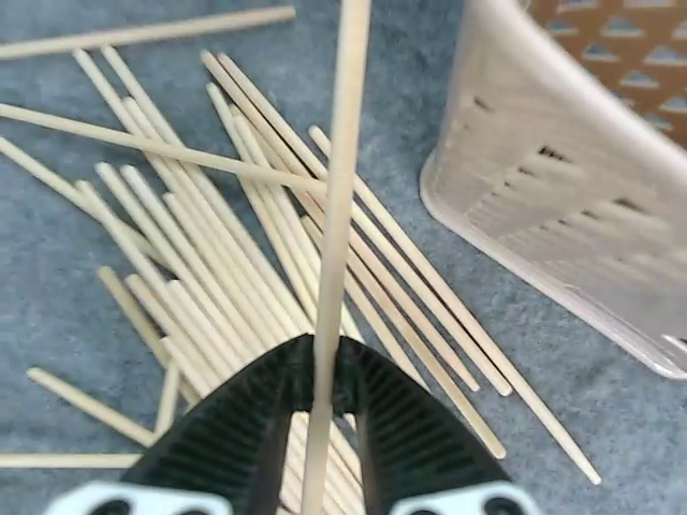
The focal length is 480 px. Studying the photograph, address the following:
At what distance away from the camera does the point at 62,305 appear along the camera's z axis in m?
0.224

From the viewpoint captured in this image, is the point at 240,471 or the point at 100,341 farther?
the point at 100,341

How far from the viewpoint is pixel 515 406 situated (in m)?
0.205

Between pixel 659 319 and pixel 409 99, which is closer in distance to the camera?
pixel 659 319

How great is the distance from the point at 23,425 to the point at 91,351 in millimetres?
48

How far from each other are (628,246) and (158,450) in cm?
9.9

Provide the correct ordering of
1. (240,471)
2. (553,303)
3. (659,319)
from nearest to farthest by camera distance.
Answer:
1. (240,471)
2. (659,319)
3. (553,303)

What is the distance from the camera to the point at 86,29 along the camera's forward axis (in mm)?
228

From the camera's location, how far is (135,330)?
0.723 ft

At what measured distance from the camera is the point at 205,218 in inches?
8.42

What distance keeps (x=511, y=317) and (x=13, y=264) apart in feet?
0.751

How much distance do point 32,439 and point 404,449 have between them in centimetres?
21.2

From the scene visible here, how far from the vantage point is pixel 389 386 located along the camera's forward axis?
106 mm

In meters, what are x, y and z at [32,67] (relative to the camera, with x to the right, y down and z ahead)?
(-0.154, -0.091, 0.230)

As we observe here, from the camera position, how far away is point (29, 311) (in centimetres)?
22.5

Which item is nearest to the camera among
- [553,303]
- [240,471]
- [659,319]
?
[240,471]

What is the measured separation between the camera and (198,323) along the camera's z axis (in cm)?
20.5

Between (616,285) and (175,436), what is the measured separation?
0.119 m

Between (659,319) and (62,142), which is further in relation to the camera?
(62,142)

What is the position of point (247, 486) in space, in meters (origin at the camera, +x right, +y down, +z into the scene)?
(-0.018, 0.037, 0.078)

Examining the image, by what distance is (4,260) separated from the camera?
22.8 centimetres

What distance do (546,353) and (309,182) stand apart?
0.124 metres

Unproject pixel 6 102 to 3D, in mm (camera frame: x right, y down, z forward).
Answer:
(-167, -74, 231)
